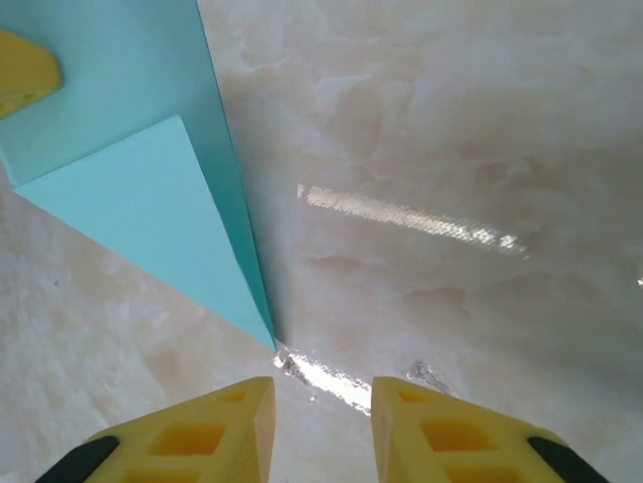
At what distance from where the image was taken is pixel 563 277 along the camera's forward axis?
109 mm

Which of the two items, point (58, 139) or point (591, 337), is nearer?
point (591, 337)

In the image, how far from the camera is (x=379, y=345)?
0.14 metres

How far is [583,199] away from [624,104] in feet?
0.09

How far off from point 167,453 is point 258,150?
0.387ft

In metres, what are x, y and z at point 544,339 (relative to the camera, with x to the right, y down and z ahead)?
(0.064, 0.027, 0.112)

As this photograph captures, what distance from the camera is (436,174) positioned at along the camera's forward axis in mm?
125

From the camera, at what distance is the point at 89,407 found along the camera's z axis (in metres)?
0.23

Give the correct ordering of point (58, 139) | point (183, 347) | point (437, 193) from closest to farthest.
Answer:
1. point (437, 193)
2. point (58, 139)
3. point (183, 347)

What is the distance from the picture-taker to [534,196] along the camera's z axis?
11.2 cm

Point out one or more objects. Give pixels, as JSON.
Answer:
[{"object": "paper", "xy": [141, 201]}]

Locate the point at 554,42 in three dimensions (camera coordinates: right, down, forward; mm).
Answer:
(64, -56, 108)

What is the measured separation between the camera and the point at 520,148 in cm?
11.3

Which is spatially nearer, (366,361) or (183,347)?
(366,361)

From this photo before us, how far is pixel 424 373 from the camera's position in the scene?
13.0 cm

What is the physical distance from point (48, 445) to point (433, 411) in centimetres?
28.5

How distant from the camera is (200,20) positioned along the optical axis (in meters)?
0.17

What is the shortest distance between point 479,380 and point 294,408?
0.238ft
